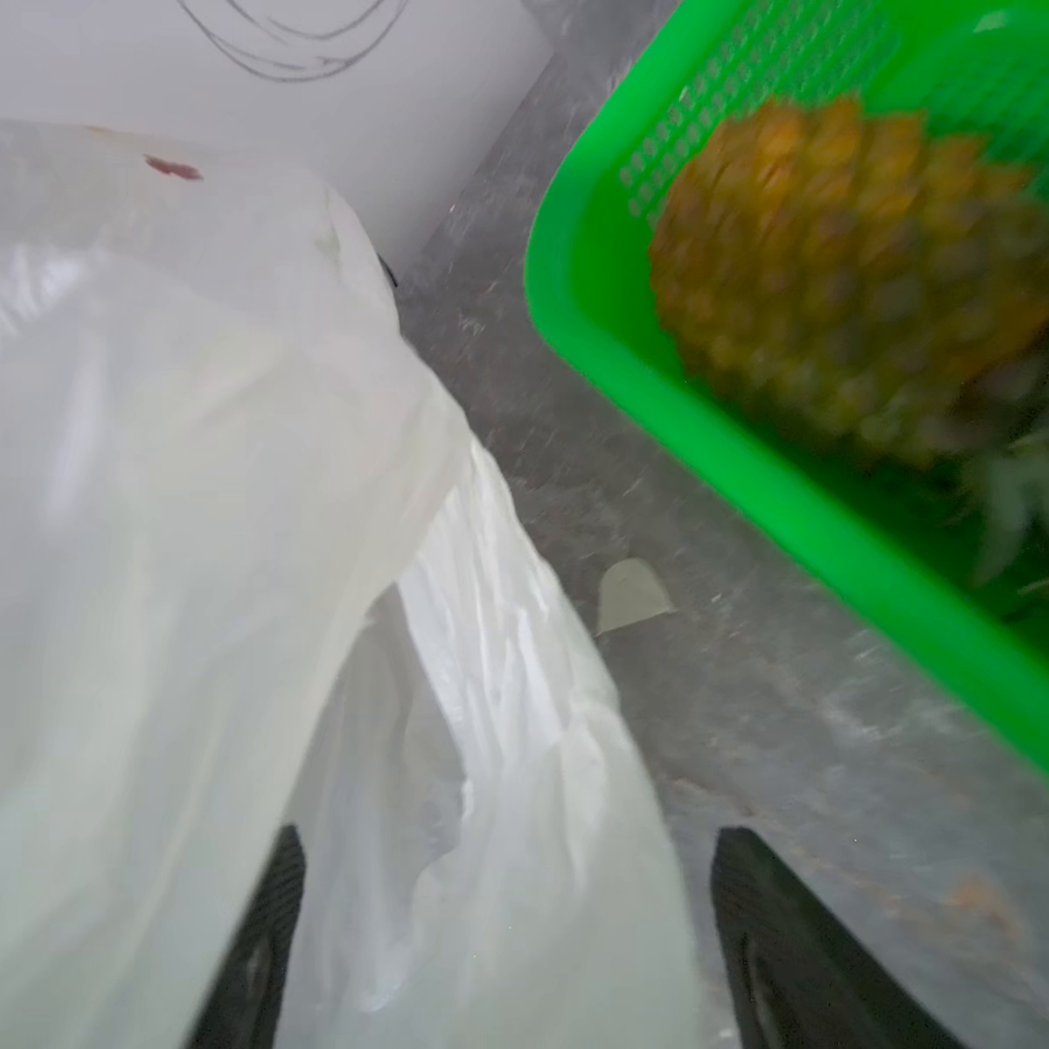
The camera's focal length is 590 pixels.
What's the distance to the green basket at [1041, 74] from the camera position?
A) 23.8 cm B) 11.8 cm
A
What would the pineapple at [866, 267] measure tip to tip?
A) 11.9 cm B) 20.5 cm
A
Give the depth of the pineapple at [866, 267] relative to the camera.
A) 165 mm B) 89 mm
A
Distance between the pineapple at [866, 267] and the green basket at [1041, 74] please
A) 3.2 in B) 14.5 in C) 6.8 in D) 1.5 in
C
